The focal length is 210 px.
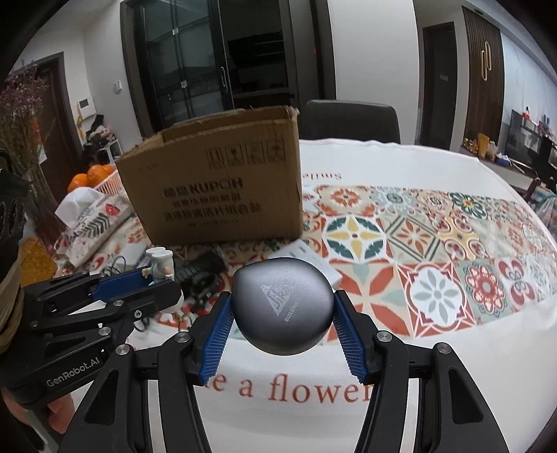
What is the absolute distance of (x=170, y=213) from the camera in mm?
250

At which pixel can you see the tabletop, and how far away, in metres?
(434,167), 0.431 metres

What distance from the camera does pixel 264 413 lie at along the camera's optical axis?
5.25 inches

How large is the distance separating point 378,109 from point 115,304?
2.922 ft

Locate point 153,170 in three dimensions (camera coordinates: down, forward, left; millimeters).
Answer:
(-81, 207, 149)

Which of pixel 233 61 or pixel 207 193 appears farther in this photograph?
pixel 233 61

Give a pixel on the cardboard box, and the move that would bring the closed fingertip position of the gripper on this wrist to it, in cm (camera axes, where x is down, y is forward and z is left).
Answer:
(216, 188), offset (-9.4, 9.7, 7.4)

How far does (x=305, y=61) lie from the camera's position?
3.709 ft

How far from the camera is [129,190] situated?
22.2 cm

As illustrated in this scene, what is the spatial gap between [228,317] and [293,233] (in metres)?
0.179

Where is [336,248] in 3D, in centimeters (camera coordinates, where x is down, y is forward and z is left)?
(1.1, 26.3, -6.9)

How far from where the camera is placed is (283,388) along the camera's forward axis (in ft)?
0.490

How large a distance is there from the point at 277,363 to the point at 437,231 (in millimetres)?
287

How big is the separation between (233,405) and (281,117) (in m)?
0.365

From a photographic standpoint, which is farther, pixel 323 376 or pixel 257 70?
pixel 257 70

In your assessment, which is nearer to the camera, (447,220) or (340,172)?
(447,220)

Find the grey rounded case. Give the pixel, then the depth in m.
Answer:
(282, 307), 0.097 m

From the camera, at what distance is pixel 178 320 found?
0.675ft

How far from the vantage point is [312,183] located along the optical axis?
0.392 meters

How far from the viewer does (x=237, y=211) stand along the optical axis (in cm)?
24.8
